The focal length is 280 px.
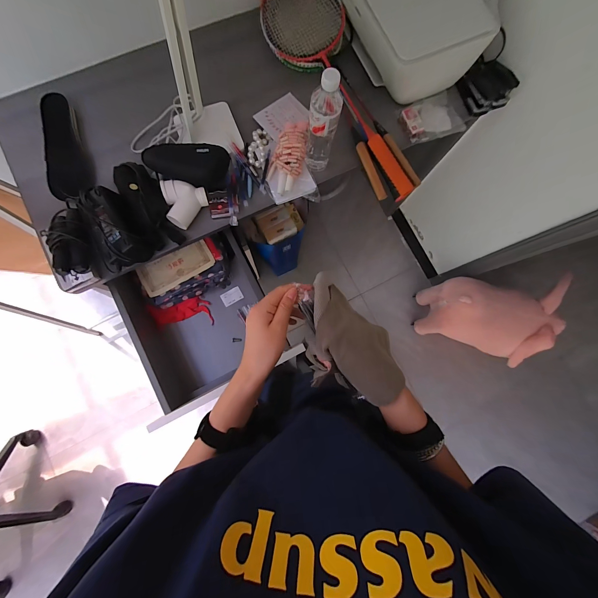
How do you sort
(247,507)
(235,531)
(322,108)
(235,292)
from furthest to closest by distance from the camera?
(235,292) → (322,108) → (247,507) → (235,531)

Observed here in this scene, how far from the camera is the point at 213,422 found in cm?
32.2

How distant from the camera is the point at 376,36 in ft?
2.095

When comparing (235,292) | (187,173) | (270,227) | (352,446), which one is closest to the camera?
(352,446)

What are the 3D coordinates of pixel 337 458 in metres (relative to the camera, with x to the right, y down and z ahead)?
(0.038, 0.160, 0.278)

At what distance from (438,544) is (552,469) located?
6.583 ft

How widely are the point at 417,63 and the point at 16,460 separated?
1.989m

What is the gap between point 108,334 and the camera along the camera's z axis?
52.00 inches

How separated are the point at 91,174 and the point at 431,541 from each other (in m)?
0.875

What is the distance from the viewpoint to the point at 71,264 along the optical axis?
21.75 inches

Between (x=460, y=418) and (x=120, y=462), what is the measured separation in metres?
1.686

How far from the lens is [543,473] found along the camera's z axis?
1.525 meters

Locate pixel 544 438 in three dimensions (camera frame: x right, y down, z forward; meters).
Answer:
(1.324, 0.754, 1.497)

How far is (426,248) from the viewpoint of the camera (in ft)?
4.580

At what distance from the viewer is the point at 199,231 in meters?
0.652

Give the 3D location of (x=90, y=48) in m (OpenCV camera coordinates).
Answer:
(-0.520, -0.626, 0.692)

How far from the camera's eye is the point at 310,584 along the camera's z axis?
19.1 cm

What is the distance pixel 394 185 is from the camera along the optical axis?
2.155 feet

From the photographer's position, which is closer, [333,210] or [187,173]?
[187,173]

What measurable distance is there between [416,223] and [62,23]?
1.381m

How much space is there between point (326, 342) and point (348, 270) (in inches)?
46.08

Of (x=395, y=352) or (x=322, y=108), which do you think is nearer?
(x=322, y=108)

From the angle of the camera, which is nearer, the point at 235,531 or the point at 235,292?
the point at 235,531
